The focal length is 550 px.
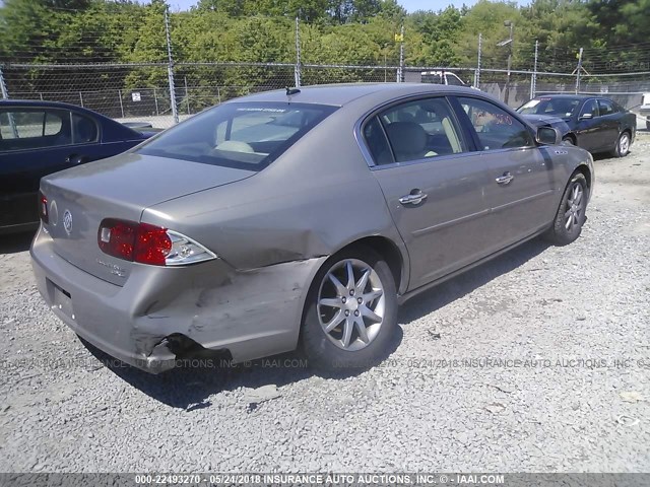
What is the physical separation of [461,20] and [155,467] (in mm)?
76856

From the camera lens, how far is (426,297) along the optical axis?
14.1ft

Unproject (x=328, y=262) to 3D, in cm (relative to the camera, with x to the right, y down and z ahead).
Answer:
(2, 10, 295)

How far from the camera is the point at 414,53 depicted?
4753 centimetres

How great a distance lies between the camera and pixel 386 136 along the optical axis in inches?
135

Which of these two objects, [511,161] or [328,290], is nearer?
[328,290]

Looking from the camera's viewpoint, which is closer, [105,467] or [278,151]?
[105,467]

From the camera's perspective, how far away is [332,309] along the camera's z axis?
10.1 ft

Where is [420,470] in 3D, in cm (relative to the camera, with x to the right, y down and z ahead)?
(43, 101, 243)

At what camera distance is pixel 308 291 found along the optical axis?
2865mm

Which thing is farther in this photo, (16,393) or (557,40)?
(557,40)

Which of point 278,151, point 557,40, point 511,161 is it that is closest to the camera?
point 278,151

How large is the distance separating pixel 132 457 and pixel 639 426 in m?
2.45

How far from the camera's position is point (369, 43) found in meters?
37.8

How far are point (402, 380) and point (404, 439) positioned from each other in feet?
1.75

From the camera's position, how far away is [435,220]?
3.51 m

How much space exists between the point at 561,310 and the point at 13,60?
54.6ft

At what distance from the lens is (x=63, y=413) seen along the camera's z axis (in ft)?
9.37

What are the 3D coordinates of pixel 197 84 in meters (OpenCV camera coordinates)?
(-4.67, -5.83, 20.03)

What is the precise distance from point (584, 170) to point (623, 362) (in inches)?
109

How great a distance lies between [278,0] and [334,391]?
76851mm

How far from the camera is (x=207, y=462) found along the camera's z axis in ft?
8.18

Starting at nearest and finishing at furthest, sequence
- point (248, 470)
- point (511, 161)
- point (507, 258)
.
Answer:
point (248, 470)
point (511, 161)
point (507, 258)
